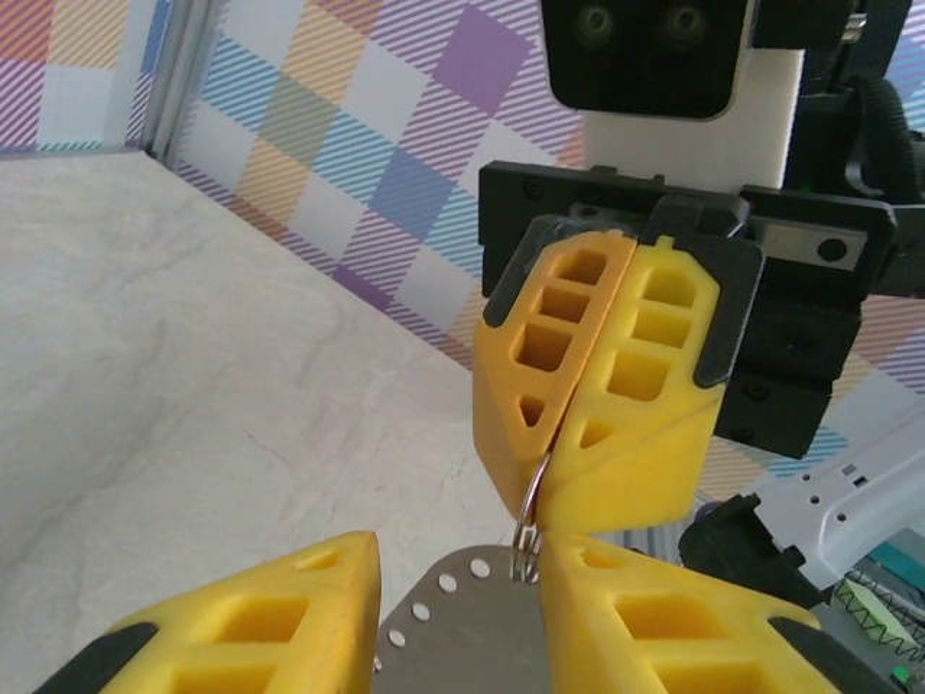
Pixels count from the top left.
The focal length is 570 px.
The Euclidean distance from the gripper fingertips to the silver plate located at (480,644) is 2 centimeters.
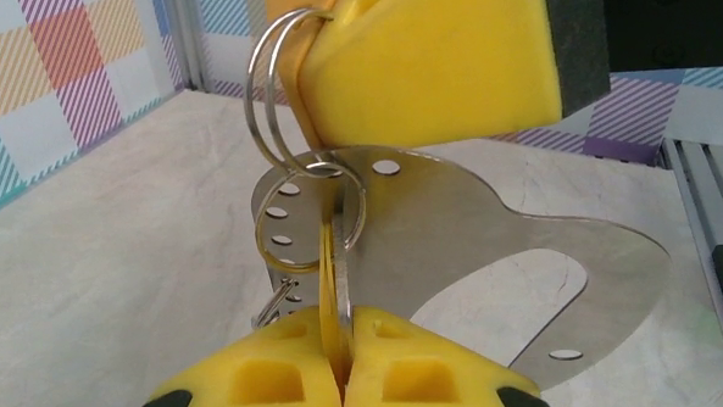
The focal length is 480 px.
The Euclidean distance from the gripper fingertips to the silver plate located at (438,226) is 3 centimeters.
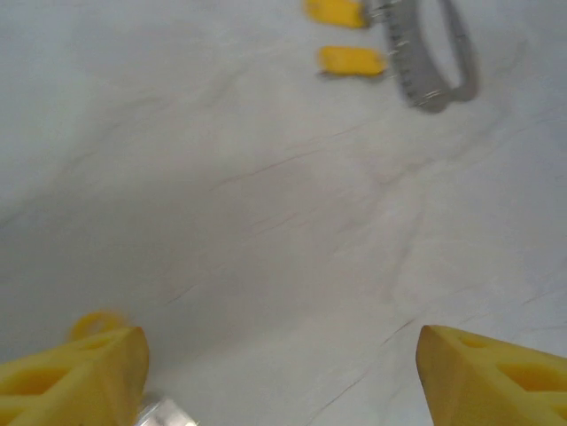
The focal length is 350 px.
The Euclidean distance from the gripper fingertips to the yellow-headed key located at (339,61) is 20 centimeters.
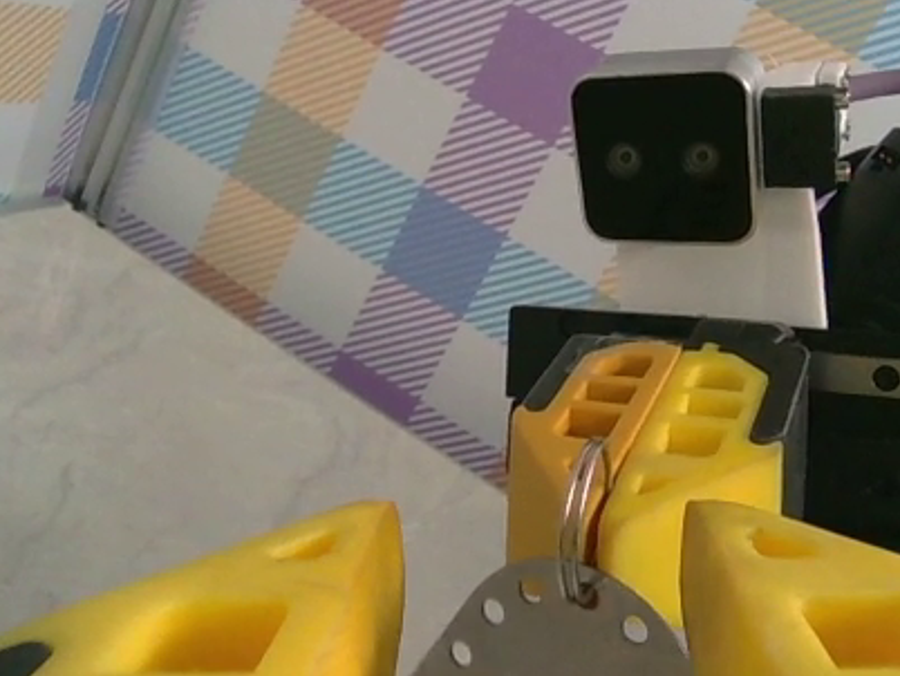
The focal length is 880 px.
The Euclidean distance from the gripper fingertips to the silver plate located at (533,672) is 5 centimeters.
